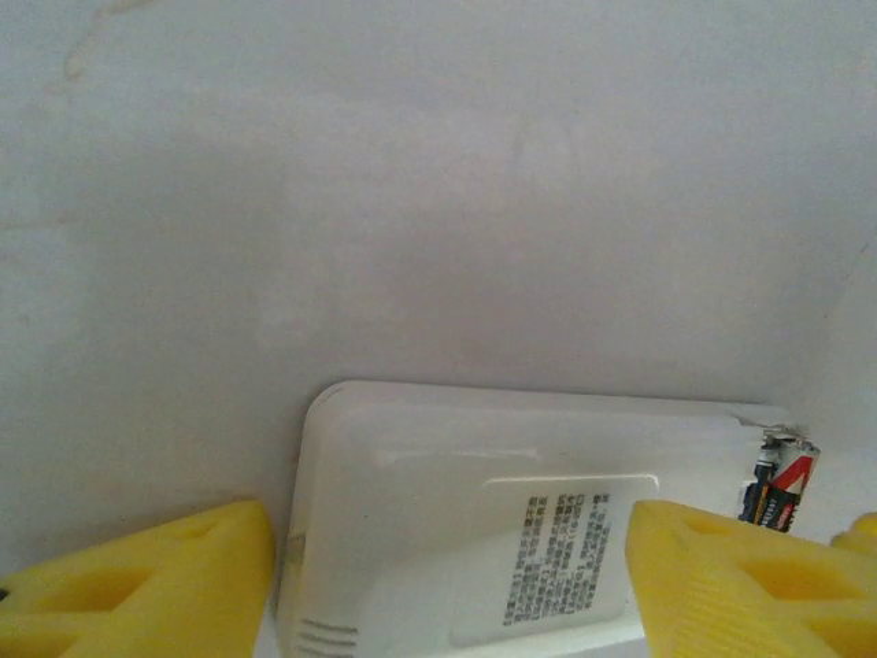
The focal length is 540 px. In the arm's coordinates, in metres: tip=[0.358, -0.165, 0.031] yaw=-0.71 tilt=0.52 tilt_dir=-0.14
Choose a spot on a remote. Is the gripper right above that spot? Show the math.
Remote: pixel (452, 495)
Going straight down, the gripper lands at: (448, 528)
Offset right in the picture ≈ -0.001 m
Offset up in the picture ≈ 0.009 m
Picture right, in the arm's axes = (cos(yaw), sin(yaw)) = (cos(-0.71), sin(-0.71)) = (0.758, -0.652)
Picture up, in the arm's axes = (-sin(yaw), cos(yaw)) = (0.652, 0.758)
Move = offset right * picture right + offset up * picture up = -0.001 * (0.758, -0.652) + 0.009 * (0.652, 0.758) = (0.005, 0.007) m
Goal = tip + move = (0.358, -0.165) + (0.005, 0.007) = (0.363, -0.158) m
Distance to move = sqrt(0.005^2 + 0.007^2) = 0.009 m
Lined up (within 0.02 m)? 0.009 < 0.02, so yes
